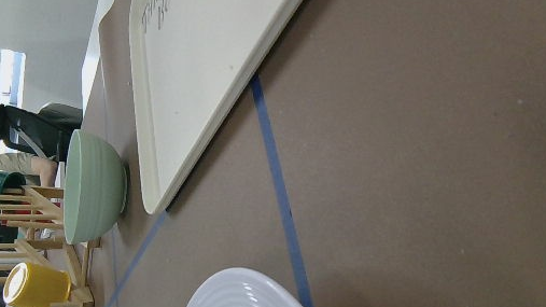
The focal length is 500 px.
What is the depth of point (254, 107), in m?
0.298
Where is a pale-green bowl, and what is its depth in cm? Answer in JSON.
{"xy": [96, 183], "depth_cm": 53.4}
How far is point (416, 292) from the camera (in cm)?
17.7
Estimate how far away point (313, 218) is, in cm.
23.7
